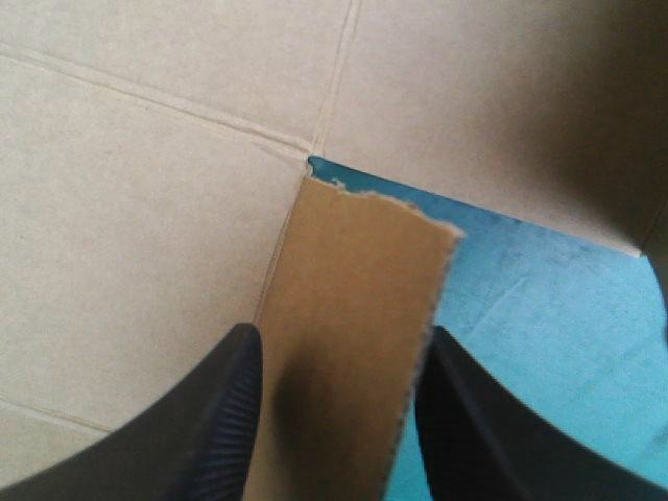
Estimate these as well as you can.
which is nearer, the surface at (326, 186) or the surface at (94, 330)
a. the surface at (94, 330)
b. the surface at (326, 186)
b. the surface at (326, 186)
What's the depth to the surface at (478, 149)?
a. 14.9cm
b. 9.5cm
a. 14.9cm
Is the separation between the surface at (593, 283) and the camera under 8cm?
a. Yes
b. No
b. No
What is the depth value of the surface at (156, 213)?
a. 15.8cm
b. 74.4cm
c. 34.2cm
a. 15.8cm
If I'm looking through this camera, how far away is the surface at (292, 255)?
a. 7.5cm
b. 3.9cm
c. 14.3cm
c. 14.3cm
Distance between the surface at (568, 281) and the surface at (156, 213) please
a. 3.1cm
b. 12.7cm
c. 6.3cm
b. 12.7cm
